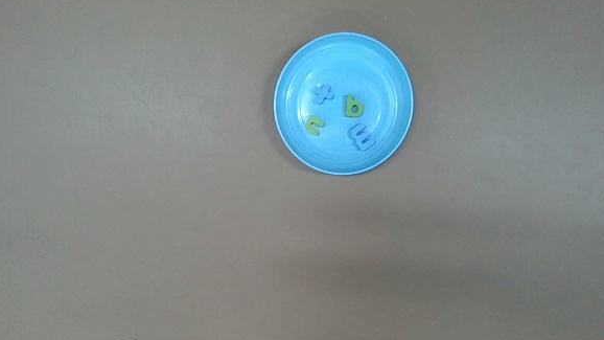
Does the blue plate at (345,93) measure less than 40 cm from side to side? yes
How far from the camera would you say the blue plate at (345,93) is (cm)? 59.5 cm
